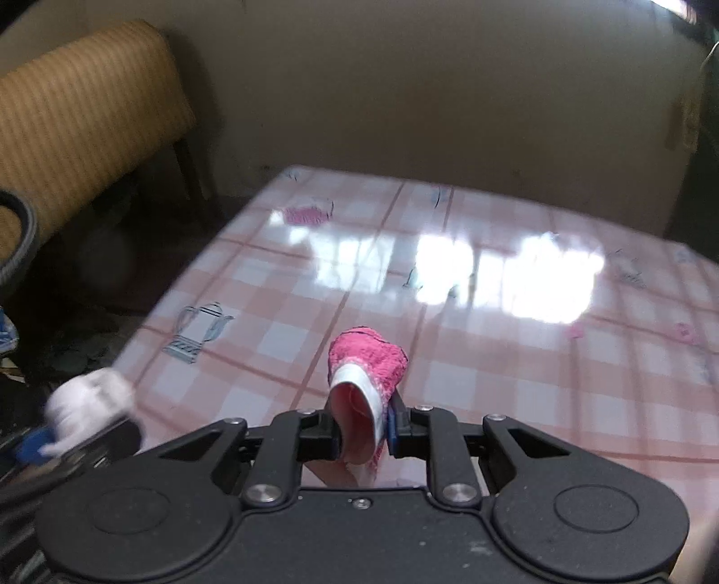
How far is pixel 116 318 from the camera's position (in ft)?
2.71

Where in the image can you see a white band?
[351,373]

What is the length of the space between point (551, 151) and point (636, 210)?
1.215 feet

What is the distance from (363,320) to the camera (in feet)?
0.83

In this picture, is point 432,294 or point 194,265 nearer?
point 432,294

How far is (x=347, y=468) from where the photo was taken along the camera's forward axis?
0.370 ft

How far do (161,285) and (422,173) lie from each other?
2.877 feet

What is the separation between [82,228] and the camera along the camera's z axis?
2.380ft

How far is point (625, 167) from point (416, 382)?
1.00 meters

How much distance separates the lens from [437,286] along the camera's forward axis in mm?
274

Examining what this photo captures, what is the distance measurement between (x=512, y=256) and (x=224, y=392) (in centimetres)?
27.8

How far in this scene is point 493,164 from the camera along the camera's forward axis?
83.1 cm

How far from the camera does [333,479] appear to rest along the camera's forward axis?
4.59 inches

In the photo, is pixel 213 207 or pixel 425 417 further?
pixel 213 207

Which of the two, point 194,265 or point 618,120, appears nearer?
point 194,265

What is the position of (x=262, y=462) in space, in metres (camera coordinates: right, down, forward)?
(-0.022, 0.032, 0.067)

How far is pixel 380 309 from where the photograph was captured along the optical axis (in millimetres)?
261

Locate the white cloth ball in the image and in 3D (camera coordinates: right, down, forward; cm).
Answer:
(90,400), at (-12.4, 3.8, 11.2)

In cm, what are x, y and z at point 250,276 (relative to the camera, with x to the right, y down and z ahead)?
(-10.2, -3.8, 29.3)
